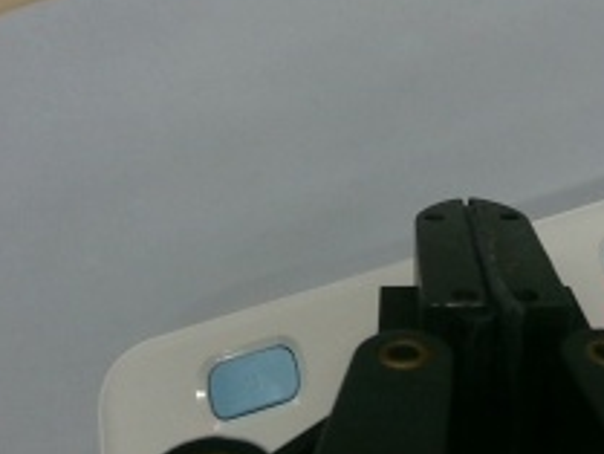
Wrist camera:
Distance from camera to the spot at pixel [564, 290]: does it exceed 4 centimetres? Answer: Yes.
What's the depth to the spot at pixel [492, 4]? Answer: Somewhere near 19.0 centimetres.
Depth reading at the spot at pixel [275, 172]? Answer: Maybe 18.3 centimetres.
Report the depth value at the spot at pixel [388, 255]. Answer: Maybe 16.3 centimetres.
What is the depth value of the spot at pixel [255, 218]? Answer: Its depth is about 17.8 centimetres.
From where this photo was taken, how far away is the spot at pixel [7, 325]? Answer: Looks like 18.4 centimetres.
